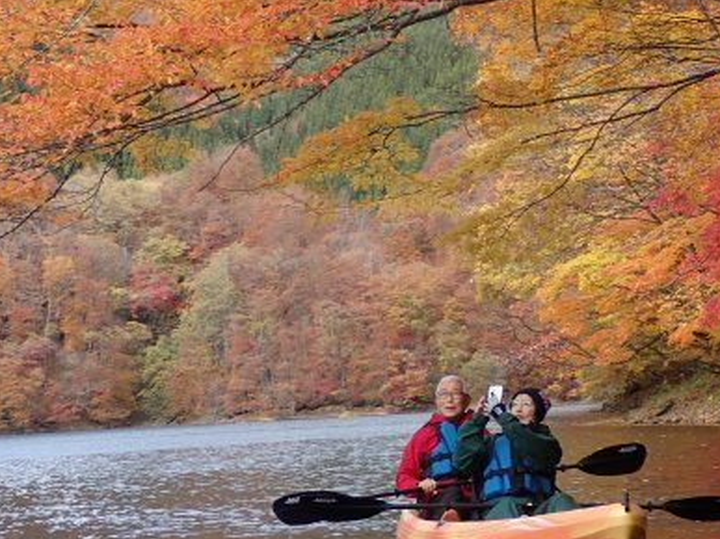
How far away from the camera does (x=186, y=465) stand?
100 feet

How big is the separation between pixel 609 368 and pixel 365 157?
906 inches

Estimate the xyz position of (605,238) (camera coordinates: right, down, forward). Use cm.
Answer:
(475, -59, 2726)

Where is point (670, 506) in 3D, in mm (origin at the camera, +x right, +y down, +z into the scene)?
(2313, 1766, 10555)

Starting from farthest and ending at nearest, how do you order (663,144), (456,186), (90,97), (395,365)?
(395,365) > (663,144) > (456,186) > (90,97)

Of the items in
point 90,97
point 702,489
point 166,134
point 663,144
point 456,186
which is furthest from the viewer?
point 663,144

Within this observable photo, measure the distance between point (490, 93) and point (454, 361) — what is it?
47966 millimetres

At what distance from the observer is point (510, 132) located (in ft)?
39.4

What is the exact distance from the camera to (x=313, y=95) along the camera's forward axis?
27.8 ft

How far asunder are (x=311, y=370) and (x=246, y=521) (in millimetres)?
47048

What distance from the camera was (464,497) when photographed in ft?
38.2

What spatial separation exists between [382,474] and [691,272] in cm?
687

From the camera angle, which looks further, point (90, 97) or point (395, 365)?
point (395, 365)

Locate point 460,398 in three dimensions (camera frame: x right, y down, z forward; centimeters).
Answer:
(80, 103, 1138)

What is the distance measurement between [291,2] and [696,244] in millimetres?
19255

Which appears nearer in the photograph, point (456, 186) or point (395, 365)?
point (456, 186)

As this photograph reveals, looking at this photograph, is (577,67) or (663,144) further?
(663,144)

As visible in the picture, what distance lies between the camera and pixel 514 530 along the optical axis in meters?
9.81

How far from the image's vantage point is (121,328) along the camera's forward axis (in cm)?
6417

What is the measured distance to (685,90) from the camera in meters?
11.3

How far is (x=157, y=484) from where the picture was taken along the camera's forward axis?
24997 mm

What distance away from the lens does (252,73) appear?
7.27 meters

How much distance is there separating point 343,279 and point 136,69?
60.2m
